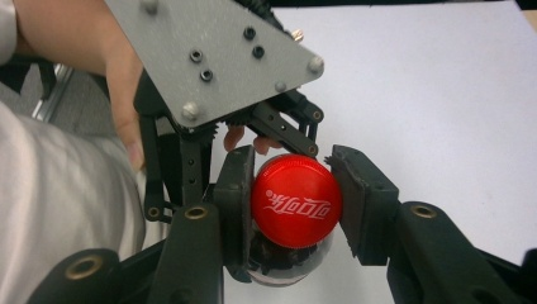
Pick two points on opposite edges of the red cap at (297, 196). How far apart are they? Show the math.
Physical size ≈ 3.0 cm
Endpoints: (290, 247), (303, 156)
Apparent size = √((303 − 290)² + (247 − 156)²) = 92 px
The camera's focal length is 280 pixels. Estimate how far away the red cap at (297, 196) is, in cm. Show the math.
Depth = focal length × physical size ÷ apparent size = 280 × 3.0 ÷ 92 = 9.1 cm
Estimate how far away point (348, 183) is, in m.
0.085
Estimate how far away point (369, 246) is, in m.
0.077
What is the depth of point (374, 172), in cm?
8.2
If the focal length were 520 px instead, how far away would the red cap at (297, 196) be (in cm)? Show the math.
Depth = focal length × physical size ÷ apparent size = 520 × 3.0 ÷ 92 = 17.0 cm
